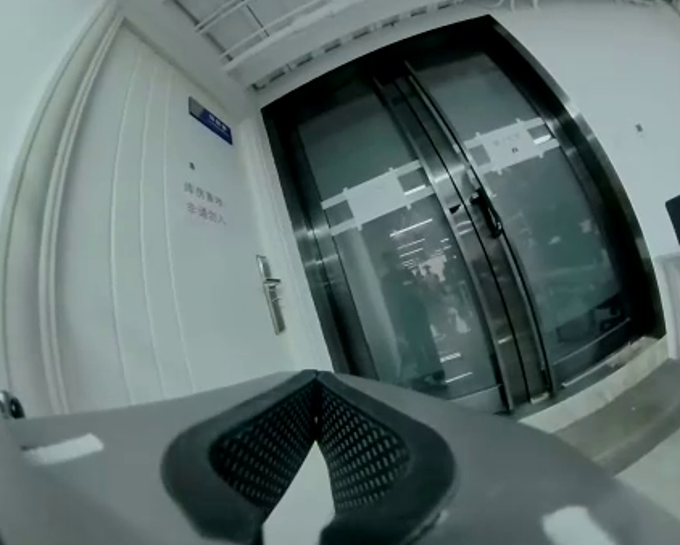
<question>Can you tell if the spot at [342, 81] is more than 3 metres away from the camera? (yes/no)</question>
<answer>no</answer>
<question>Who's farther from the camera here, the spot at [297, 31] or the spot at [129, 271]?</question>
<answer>spot at [297, 31]</answer>
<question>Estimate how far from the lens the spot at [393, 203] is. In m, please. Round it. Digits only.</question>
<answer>1.3</answer>
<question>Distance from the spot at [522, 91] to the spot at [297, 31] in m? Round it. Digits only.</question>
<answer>1.5</answer>
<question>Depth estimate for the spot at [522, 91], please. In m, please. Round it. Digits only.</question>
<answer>1.1</answer>
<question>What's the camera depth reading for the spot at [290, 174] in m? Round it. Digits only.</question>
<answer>1.4</answer>
